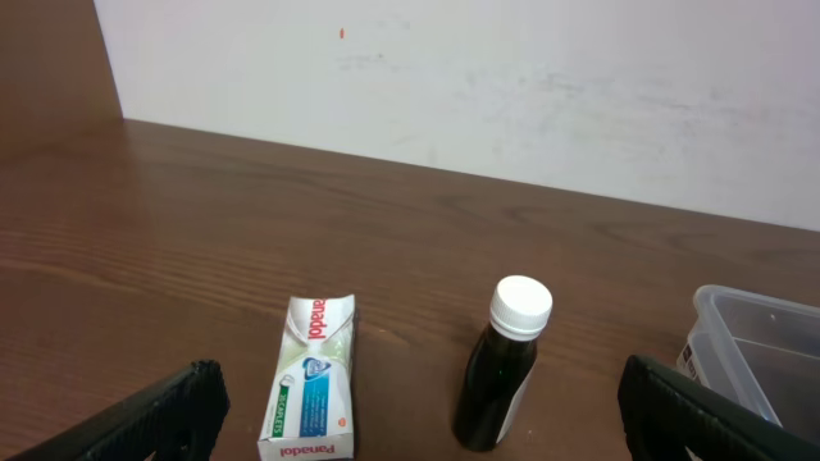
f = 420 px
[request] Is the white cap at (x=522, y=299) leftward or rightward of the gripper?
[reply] right
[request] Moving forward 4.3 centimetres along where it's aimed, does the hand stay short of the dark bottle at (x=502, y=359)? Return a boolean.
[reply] true
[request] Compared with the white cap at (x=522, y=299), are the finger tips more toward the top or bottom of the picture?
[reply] bottom
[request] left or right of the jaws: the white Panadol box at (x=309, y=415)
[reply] left
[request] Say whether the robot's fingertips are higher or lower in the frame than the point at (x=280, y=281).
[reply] lower
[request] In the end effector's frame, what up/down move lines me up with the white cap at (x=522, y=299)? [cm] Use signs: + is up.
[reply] -5.3
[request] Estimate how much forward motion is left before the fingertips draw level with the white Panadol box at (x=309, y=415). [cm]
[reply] 9.3
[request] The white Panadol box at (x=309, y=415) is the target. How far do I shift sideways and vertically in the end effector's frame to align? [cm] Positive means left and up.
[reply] [5.8, -12.3]
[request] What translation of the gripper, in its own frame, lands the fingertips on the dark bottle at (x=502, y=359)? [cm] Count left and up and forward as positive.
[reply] [-4.8, -8.5, 9.8]
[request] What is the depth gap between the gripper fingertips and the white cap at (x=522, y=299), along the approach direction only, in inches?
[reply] 4.2
